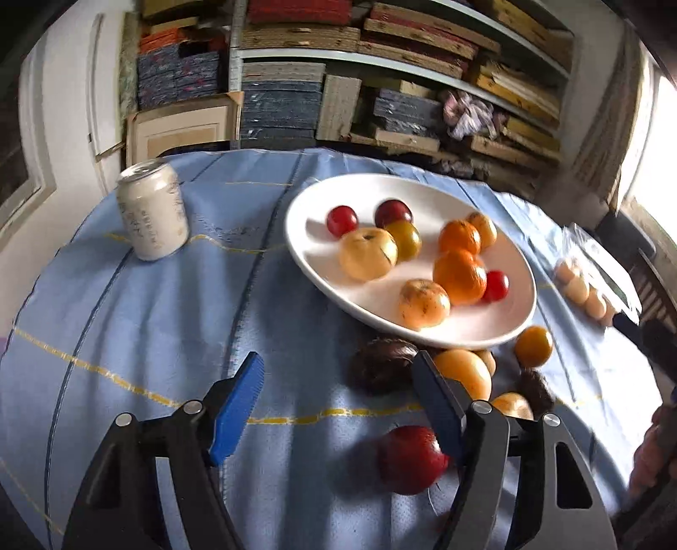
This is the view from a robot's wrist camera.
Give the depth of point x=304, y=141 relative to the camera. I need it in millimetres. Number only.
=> 1181
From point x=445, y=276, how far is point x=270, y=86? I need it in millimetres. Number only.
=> 1281
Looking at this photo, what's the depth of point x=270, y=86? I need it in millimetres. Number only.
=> 937
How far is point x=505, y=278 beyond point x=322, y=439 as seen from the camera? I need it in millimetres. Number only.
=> 76
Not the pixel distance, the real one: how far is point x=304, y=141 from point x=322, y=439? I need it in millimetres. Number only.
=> 1354
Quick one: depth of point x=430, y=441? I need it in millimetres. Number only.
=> 108
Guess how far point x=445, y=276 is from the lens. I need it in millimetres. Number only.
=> 194
